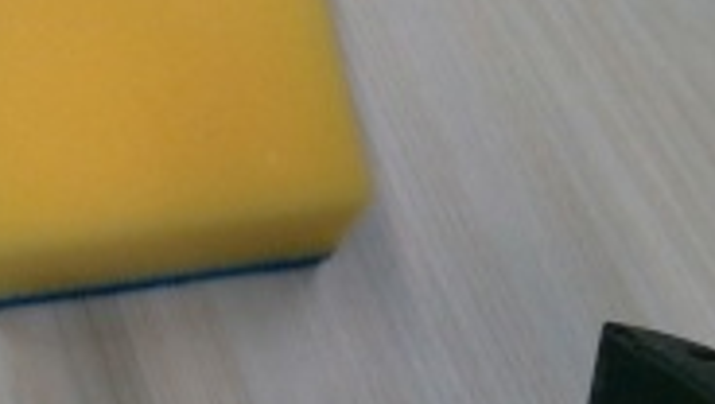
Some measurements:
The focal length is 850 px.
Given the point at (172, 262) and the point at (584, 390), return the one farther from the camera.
the point at (584, 390)
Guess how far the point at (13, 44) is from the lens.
13.3 centimetres
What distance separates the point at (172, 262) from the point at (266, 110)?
3.0 centimetres
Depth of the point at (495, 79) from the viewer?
19.6 centimetres
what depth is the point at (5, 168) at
12.6 centimetres
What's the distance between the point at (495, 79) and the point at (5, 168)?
11.0 centimetres
